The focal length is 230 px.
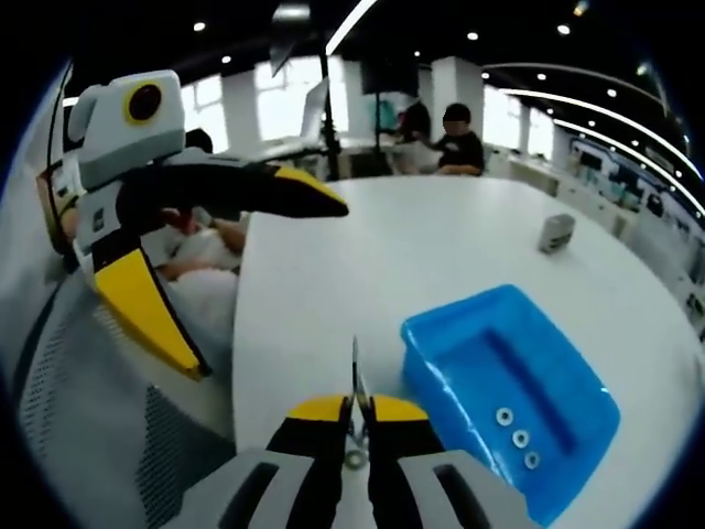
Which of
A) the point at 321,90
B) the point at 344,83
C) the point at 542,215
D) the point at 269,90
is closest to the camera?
the point at 542,215

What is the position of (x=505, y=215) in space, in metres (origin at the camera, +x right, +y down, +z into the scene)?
(0.360, -0.163, 0.465)

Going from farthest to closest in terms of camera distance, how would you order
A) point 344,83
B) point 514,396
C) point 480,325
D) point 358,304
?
point 344,83, point 358,304, point 480,325, point 514,396

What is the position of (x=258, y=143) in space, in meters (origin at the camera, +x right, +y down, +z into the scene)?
(-1.614, -2.304, 3.135)

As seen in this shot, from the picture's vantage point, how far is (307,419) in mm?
75

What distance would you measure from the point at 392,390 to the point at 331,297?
0.126 m

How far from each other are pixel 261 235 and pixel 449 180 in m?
0.646

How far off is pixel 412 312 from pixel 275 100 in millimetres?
4120

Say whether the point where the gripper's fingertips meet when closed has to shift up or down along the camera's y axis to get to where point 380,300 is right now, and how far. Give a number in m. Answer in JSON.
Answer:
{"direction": "up", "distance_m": 0.043}

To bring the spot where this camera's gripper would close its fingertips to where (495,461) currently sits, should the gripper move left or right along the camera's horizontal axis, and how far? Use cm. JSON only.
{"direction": "right", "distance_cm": 9.2}

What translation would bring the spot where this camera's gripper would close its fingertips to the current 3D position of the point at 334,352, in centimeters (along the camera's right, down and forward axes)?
(-2.3, -0.1, 7.4)

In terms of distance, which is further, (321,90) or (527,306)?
(321,90)

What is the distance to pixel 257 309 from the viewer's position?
24.3 centimetres

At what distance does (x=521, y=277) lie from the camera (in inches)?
10.86

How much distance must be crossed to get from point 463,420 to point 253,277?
11.21 inches

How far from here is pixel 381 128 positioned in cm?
151.5

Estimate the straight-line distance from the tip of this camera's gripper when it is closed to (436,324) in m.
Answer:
0.073

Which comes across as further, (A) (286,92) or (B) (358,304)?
(A) (286,92)

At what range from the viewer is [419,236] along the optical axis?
1.205ft

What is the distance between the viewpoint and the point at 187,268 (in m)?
0.628

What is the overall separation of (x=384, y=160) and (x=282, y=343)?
7.310 feet

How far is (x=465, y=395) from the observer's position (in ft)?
0.504

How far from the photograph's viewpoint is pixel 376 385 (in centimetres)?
17.2

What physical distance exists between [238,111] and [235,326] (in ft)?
13.676

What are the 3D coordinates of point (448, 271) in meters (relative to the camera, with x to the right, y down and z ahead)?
(0.121, -0.015, 0.288)

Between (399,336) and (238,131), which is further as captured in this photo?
(238,131)

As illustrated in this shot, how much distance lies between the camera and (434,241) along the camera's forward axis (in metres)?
0.353
